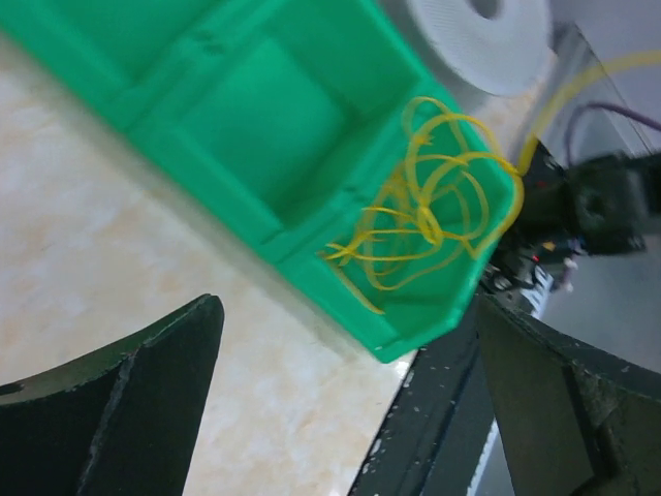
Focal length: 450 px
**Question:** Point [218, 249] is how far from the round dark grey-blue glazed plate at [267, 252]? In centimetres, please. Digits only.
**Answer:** Not in frame.

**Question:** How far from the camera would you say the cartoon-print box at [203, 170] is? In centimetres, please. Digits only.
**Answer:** Not in view.

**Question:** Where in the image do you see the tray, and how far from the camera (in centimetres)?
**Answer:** [212, 115], 32.6 cm

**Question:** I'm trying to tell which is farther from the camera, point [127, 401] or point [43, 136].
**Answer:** point [43, 136]

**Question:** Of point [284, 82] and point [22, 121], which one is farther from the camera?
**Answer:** point [284, 82]

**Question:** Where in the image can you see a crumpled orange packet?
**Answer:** Not in this picture.

